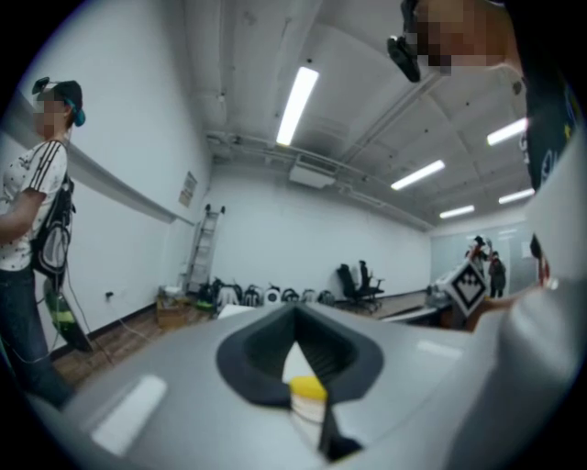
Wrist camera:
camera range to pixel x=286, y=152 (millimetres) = 2665
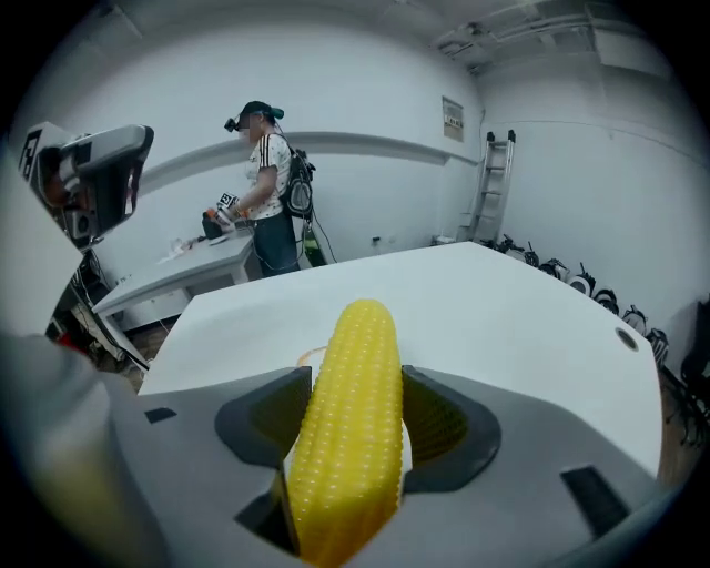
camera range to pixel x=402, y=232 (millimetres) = 2014
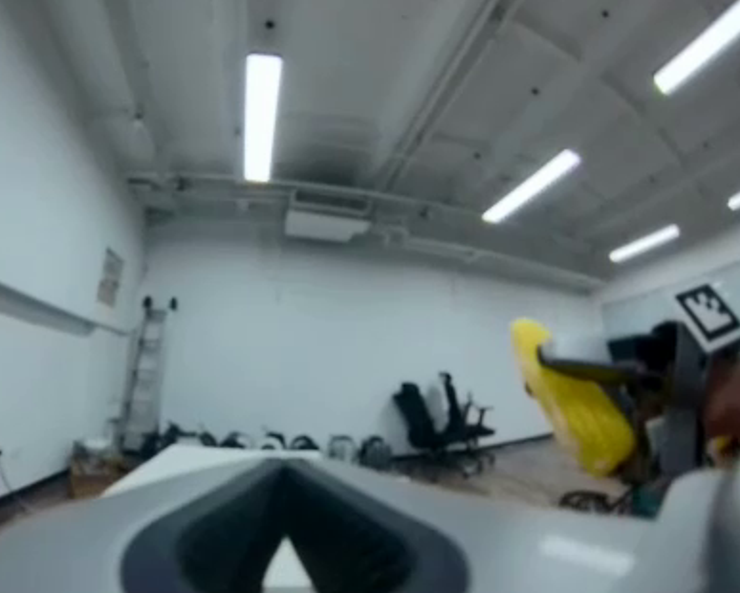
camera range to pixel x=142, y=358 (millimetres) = 2510
